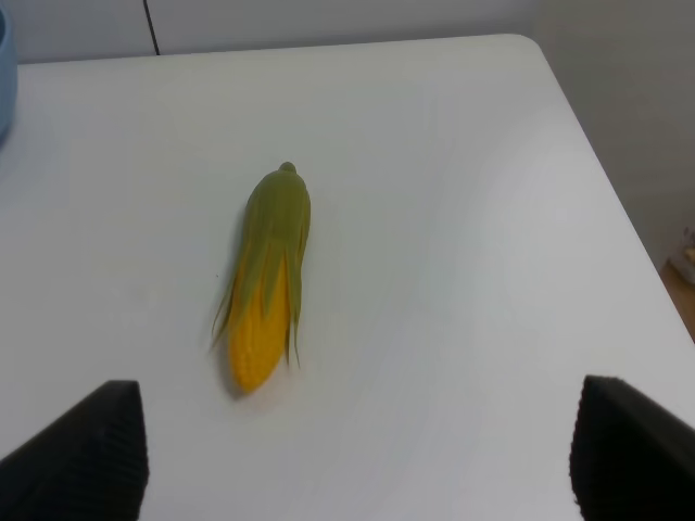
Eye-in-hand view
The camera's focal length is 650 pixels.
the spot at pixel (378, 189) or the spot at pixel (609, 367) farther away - The spot at pixel (378, 189).
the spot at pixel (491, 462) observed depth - 391 millimetres.
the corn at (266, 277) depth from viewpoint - 431 millimetres.
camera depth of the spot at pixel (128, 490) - 109 millimetres.
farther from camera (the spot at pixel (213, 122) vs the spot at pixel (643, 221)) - The spot at pixel (643, 221).
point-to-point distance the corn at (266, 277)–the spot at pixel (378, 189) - 154 millimetres.
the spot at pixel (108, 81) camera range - 634 millimetres.
